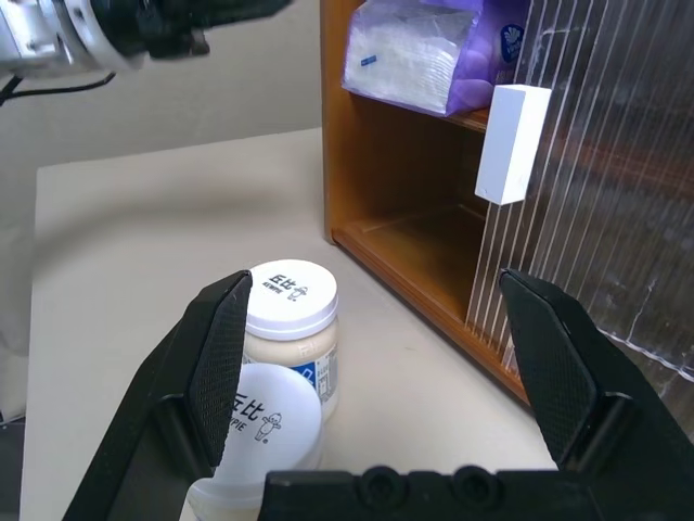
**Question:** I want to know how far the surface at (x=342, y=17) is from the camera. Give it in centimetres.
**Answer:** 32.4 centimetres

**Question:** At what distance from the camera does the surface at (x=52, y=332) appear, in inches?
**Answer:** 12.5 inches

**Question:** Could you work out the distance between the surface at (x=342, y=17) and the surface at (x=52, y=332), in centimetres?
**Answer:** 32.3 centimetres

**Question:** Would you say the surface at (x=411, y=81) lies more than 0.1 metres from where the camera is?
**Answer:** Yes

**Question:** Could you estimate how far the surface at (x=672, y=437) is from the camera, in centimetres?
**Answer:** 6.1 centimetres

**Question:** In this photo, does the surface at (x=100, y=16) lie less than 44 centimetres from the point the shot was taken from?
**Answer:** Yes

